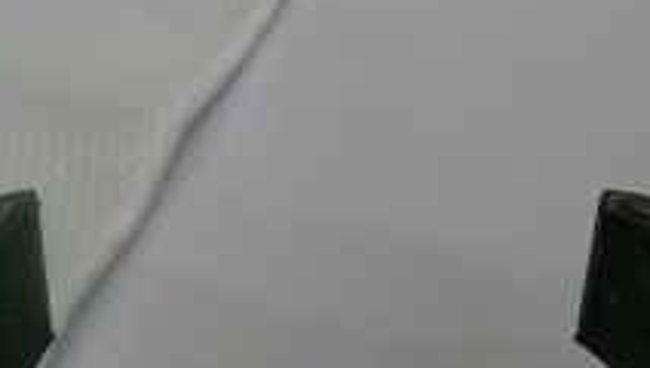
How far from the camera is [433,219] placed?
0.680 ft

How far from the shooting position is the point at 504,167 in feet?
0.725

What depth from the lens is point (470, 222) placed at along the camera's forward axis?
0.206 meters

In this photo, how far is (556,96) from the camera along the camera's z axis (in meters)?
0.243

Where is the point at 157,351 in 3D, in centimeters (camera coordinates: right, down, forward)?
(-4.6, 4.6, 18.0)

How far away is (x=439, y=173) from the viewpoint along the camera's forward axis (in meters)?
0.221

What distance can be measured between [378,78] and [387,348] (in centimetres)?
11.7

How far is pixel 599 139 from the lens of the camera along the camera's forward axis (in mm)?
227

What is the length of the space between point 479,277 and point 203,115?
0.389 ft

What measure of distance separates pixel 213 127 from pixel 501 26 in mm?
124

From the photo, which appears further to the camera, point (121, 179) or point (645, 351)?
point (121, 179)

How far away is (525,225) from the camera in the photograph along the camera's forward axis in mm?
204

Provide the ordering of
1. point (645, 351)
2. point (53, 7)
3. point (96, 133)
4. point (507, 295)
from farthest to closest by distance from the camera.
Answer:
point (53, 7) → point (96, 133) → point (507, 295) → point (645, 351)

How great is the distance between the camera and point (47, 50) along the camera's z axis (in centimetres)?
28.6

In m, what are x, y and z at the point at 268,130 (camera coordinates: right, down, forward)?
(-0.021, -0.019, 0.241)

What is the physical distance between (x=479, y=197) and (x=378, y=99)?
58 mm

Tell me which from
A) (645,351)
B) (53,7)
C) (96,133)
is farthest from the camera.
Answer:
(53,7)

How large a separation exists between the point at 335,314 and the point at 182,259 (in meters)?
0.051

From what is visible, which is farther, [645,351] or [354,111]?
[354,111]

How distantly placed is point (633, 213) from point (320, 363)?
0.104 m

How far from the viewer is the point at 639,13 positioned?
0.275 meters

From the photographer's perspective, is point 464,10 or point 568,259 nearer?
point 568,259

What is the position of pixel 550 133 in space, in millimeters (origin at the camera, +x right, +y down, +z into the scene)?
(75, -17, 230)
